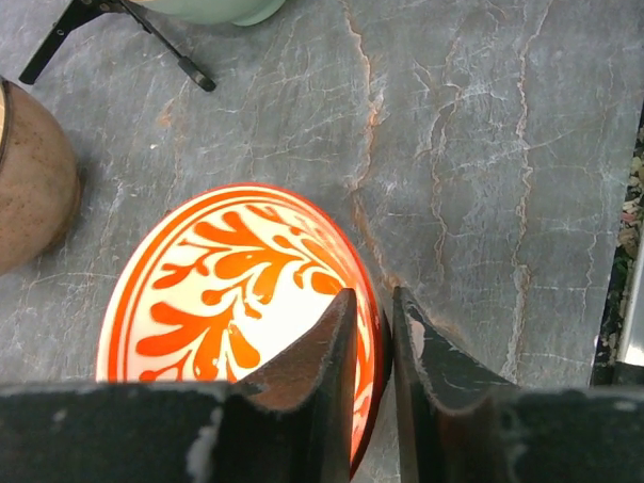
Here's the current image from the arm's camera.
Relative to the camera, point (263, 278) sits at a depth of 199 millimetres.
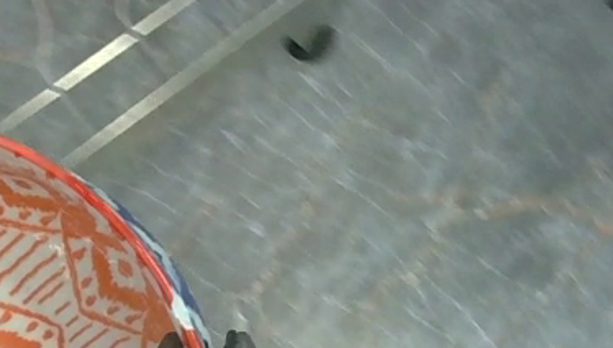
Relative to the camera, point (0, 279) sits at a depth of 168 millimetres.
